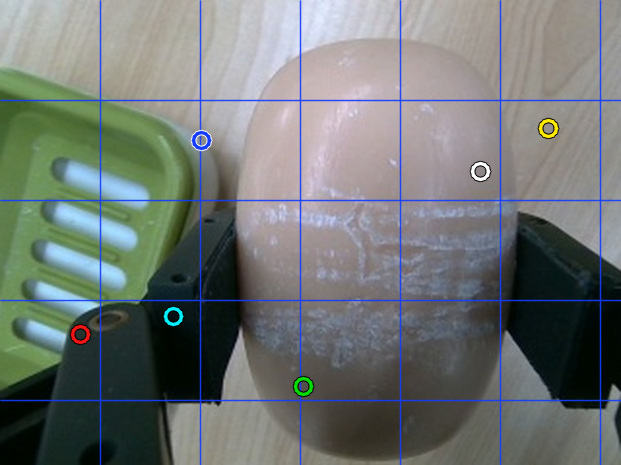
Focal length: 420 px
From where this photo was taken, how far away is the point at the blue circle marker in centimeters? 15.5
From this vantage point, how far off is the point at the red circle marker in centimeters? 6.6
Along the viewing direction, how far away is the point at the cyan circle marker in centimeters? 6.8
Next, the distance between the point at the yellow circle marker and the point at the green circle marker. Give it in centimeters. 13.1
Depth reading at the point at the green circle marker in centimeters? 7.6
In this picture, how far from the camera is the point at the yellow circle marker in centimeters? 14.9
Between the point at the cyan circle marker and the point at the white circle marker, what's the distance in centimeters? 5.7
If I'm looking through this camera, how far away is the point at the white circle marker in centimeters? 7.2
